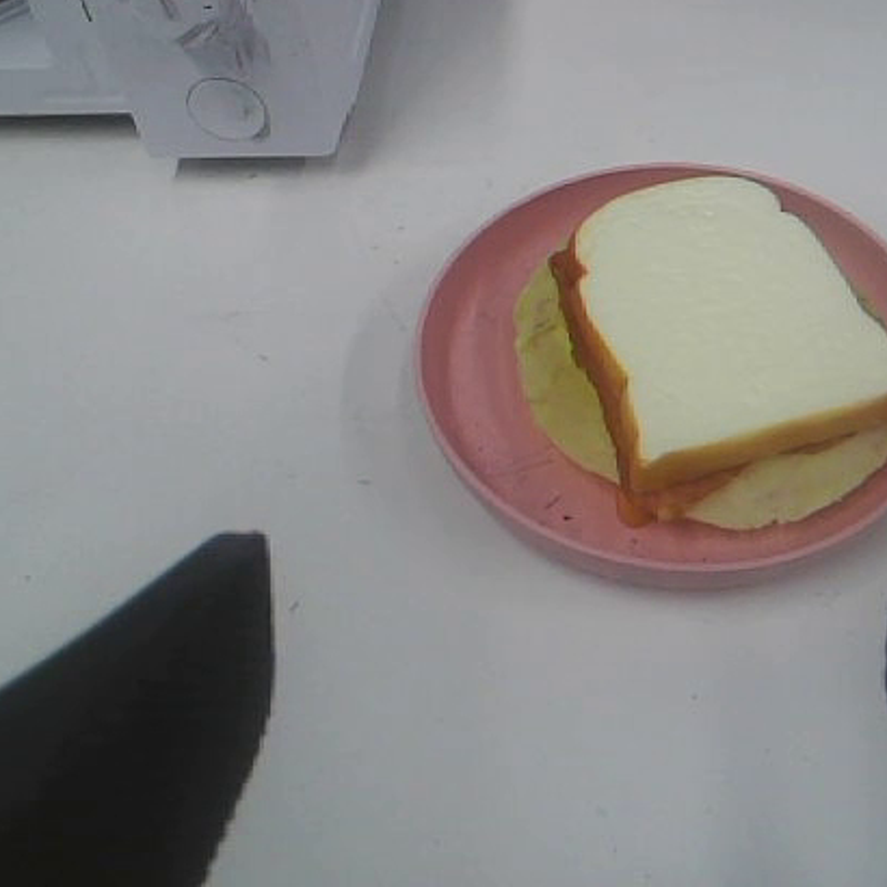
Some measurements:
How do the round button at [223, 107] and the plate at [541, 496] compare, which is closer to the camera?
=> plate
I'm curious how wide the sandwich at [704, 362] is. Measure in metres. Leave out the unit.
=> 0.126
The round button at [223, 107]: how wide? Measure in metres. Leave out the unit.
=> 0.035
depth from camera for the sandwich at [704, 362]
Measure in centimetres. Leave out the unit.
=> 39.4
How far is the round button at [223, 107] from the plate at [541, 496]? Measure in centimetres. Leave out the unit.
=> 24.3
